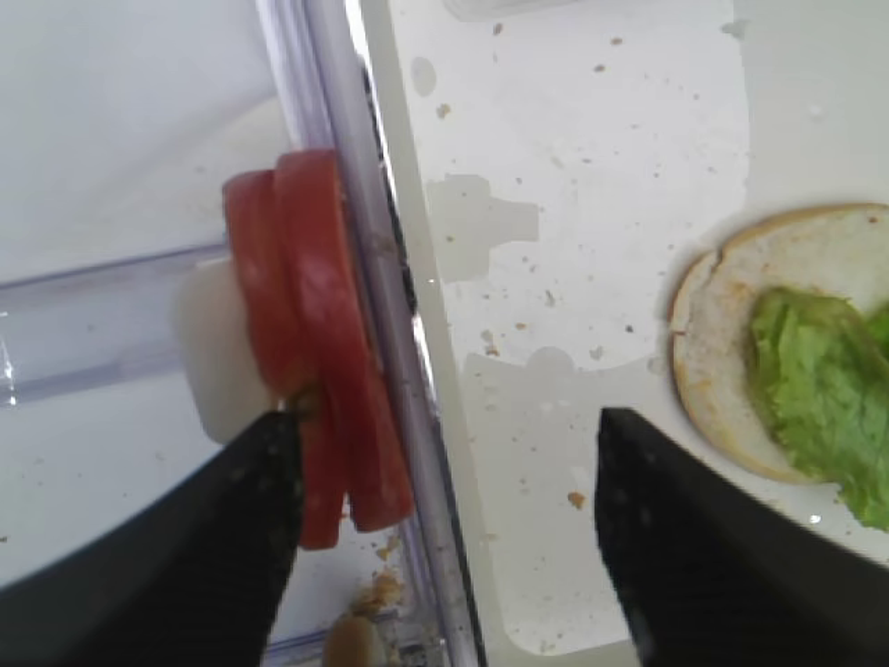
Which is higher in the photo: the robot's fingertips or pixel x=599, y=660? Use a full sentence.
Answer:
The robot's fingertips are higher in the photo.
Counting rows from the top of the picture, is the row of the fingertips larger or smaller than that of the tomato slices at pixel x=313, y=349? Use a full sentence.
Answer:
The row number is larger for the fingertips.
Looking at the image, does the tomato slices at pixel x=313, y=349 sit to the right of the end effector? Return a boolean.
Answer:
false
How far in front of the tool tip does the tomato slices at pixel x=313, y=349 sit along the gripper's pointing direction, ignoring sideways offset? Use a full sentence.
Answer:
For the fingertips to be even with the tomato slices at pixel x=313, y=349, the arm must advance 27mm.
